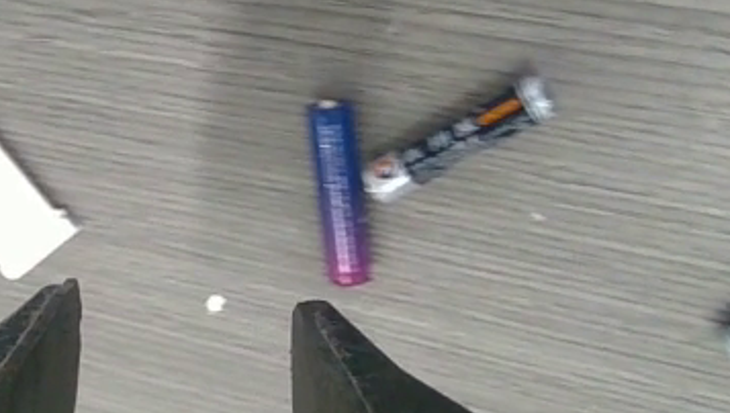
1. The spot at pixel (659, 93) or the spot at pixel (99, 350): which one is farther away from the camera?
the spot at pixel (99, 350)
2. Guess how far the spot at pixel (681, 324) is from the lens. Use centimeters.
approximately 21.3 cm
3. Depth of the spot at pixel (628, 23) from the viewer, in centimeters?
approximately 19.2 cm
